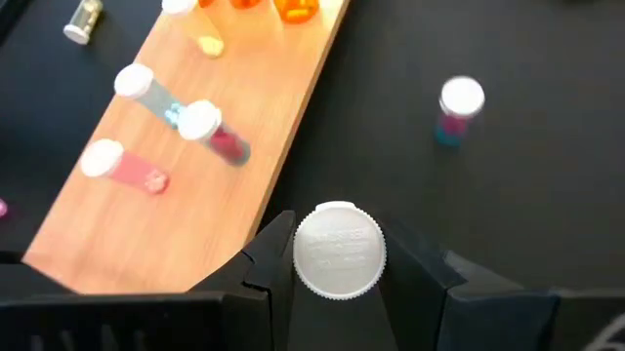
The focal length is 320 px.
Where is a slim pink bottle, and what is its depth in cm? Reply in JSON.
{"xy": [109, 162], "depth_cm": 22.2}
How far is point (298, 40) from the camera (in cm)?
28.6
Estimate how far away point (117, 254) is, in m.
0.270
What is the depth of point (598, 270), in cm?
22.0
